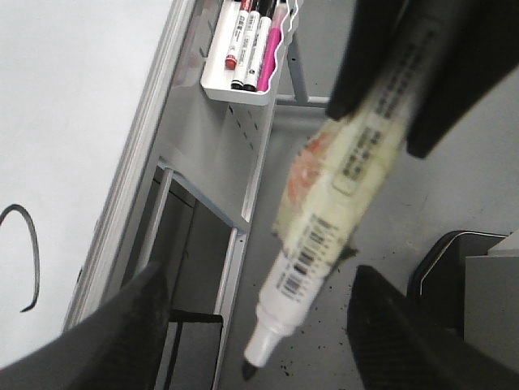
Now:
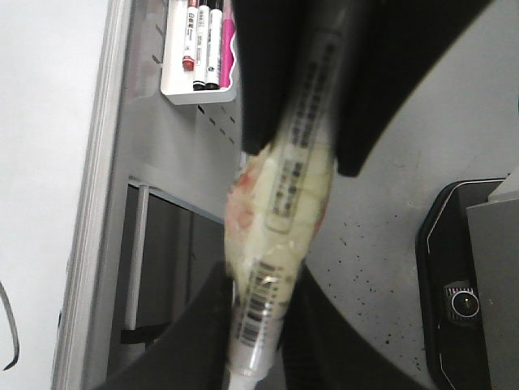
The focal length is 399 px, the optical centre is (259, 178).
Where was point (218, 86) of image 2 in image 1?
[255, 89]
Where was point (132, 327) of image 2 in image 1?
hidden
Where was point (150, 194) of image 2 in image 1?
[172, 179]
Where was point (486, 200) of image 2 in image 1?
[485, 253]
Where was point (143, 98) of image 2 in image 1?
[184, 87]
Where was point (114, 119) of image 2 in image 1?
[162, 97]
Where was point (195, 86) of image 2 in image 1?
[234, 85]
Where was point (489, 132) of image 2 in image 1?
[498, 189]
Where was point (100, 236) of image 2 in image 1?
[129, 204]
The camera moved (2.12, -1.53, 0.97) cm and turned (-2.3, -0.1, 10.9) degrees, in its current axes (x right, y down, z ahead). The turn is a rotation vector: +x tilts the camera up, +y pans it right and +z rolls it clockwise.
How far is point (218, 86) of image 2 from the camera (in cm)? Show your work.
In image 1: (255, 89)
Lens distortion: small
Without the rotation = (255, 89) rotated by (2.3, 0.1, -10.9) degrees = (237, 74)
Parallax in x = 237 − 218 = 19 px
Pixels from centre = 237 − 259 = -22 px
Depth = (focal length × move right − pixels from centre × move ahead) / parallax = (399 × 2.12 − (-22) × 0.97) / 19 = (845.88 − (-21.34)) / 19 = 867.22 / 19 = 45.6 cm
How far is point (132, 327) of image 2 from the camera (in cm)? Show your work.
In image 1: hidden, so can't triangulate
Estimated depth ≈ 36.6 cm
